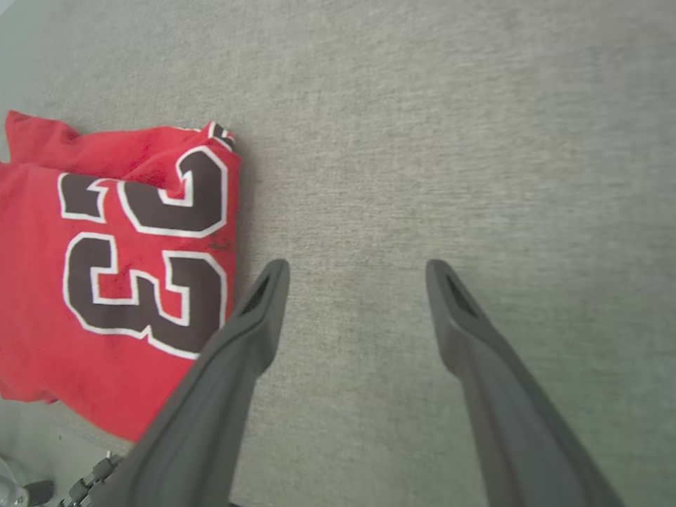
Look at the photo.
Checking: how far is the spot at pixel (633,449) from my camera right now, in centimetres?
9.6

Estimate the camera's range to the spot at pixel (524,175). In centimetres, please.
11.5

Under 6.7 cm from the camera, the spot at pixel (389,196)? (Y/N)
N

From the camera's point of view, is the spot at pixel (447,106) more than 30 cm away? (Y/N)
N

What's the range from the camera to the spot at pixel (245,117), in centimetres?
17.1

